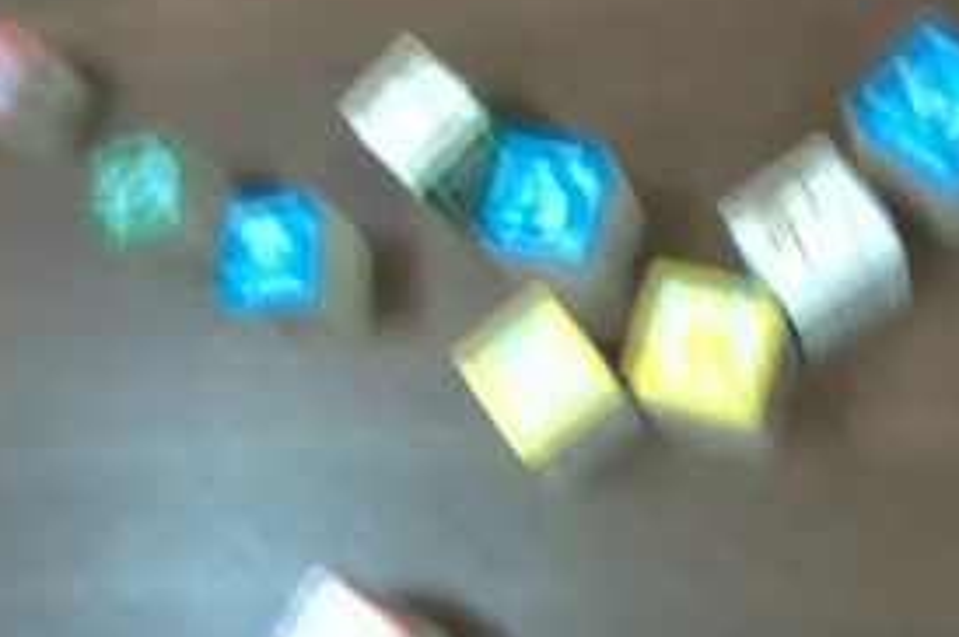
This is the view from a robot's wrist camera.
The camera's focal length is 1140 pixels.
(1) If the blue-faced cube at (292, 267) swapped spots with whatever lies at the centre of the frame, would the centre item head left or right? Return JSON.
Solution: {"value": "left"}
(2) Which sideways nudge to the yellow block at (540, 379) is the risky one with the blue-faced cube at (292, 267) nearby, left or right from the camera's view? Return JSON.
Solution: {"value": "left"}
